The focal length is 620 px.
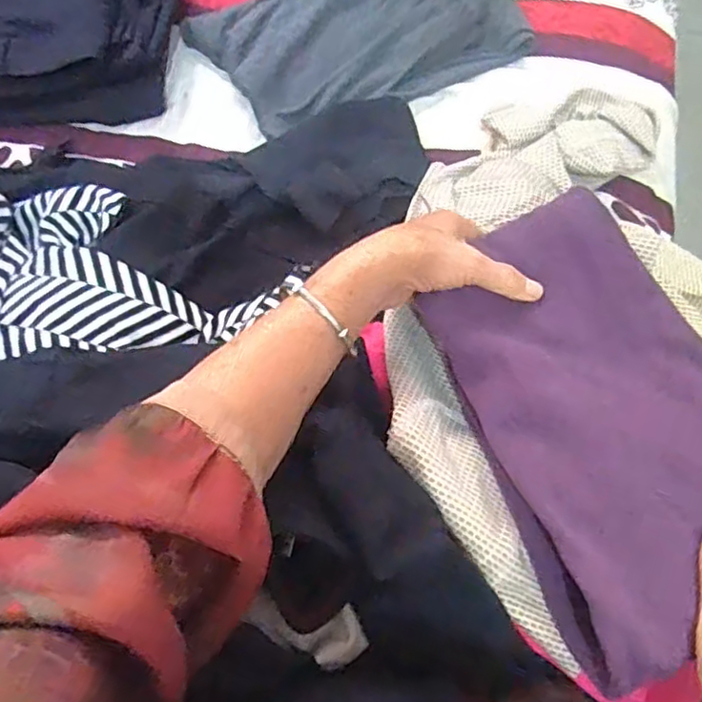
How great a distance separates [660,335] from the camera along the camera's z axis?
0.43 metres

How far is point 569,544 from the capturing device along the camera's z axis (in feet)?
1.23

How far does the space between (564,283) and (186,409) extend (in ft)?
0.91

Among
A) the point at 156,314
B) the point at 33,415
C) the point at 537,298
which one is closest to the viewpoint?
the point at 33,415

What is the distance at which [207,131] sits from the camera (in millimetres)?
716

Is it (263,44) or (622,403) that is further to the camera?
(263,44)

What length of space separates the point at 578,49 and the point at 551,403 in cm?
49.8

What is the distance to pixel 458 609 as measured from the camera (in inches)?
16.52

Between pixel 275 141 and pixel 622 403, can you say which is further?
pixel 275 141

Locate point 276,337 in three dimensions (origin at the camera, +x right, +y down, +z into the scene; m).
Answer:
(-0.041, -0.008, 0.352)

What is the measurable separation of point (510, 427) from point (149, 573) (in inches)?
9.33

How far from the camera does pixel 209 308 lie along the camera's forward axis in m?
0.55

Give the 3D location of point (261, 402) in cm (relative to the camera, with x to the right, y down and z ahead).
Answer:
(-4.7, 2.7, 33.3)

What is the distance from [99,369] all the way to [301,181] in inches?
11.72

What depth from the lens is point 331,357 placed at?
1.217ft

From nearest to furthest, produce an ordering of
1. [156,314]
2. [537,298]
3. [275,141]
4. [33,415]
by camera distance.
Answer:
1. [33,415]
2. [537,298]
3. [156,314]
4. [275,141]

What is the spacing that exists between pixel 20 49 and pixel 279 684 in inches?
26.06

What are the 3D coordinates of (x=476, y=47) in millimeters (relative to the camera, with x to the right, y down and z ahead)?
(144, -347, 699)

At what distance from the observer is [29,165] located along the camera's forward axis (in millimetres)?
688

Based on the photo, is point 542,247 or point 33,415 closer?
point 33,415

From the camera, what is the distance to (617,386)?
41.4cm

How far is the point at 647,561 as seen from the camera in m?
0.38

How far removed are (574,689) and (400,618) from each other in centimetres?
14.1
